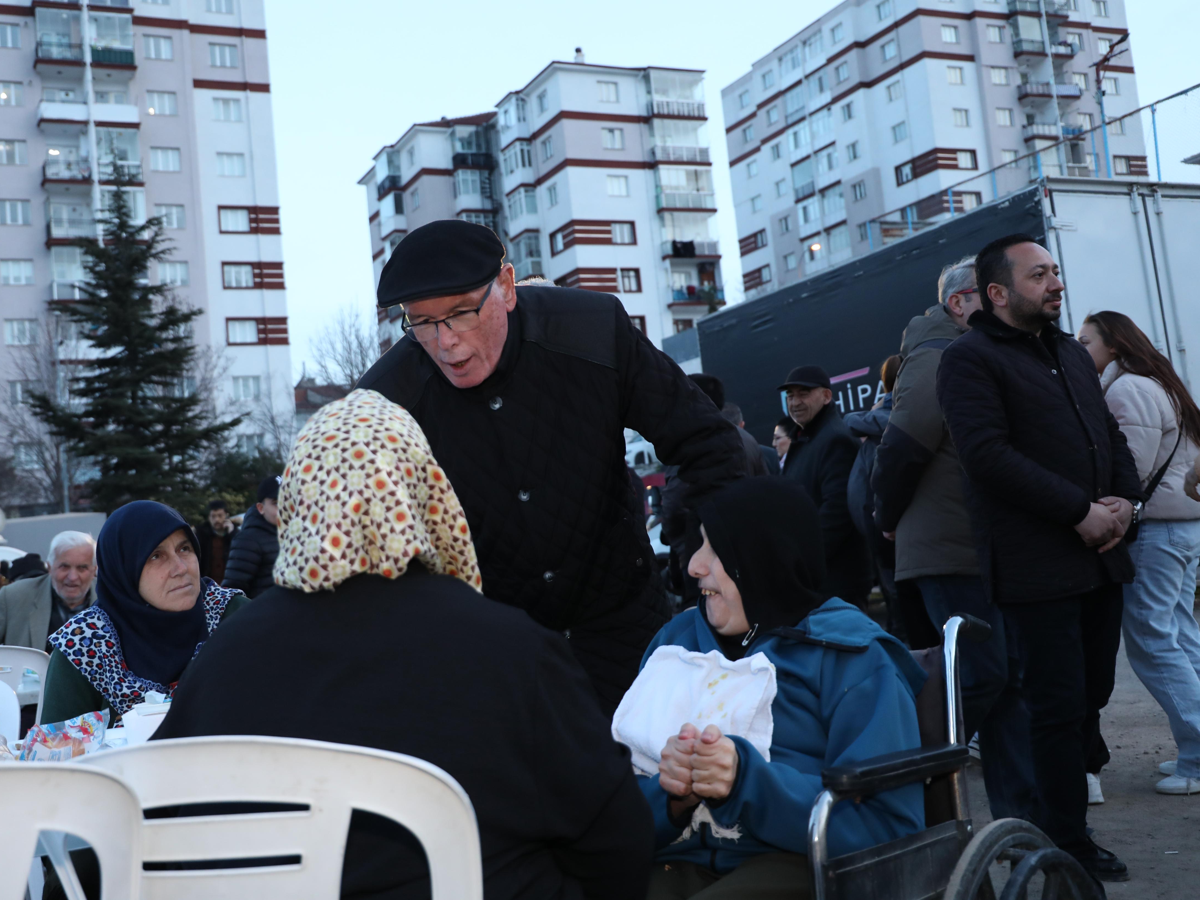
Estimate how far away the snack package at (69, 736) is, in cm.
287.9
